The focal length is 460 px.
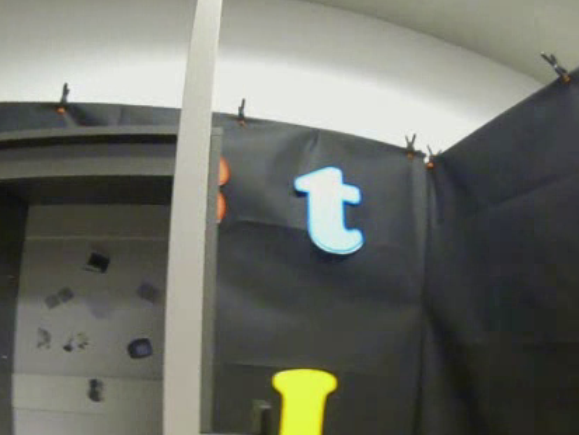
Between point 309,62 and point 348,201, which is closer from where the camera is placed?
point 348,201

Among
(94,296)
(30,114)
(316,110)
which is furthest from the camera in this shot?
(316,110)

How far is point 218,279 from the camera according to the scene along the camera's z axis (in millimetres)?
367

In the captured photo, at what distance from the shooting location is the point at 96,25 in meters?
0.539

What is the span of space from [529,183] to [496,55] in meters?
0.654

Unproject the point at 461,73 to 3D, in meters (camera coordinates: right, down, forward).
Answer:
(0.311, -0.314, 0.749)

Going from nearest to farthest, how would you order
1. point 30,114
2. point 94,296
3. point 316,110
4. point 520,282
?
point 94,296, point 520,282, point 30,114, point 316,110

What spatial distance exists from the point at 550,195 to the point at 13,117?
1.663 ft

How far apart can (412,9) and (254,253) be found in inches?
26.35

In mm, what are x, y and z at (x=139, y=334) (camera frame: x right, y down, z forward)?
(-93, 80, 256)

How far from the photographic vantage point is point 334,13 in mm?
694

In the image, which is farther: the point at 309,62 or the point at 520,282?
the point at 309,62

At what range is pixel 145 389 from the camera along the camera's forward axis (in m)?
0.243

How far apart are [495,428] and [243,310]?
0.242m

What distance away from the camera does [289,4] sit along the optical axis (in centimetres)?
66.8

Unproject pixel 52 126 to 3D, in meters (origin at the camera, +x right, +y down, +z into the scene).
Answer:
(-0.233, -0.119, 0.409)

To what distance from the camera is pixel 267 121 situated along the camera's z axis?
461mm

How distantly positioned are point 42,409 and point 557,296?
372mm

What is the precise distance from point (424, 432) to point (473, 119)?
1.832 ft

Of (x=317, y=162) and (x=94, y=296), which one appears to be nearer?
(x=94, y=296)

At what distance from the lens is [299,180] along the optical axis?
43.3cm

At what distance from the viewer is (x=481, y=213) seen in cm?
39.5

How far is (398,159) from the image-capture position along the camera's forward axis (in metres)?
0.493
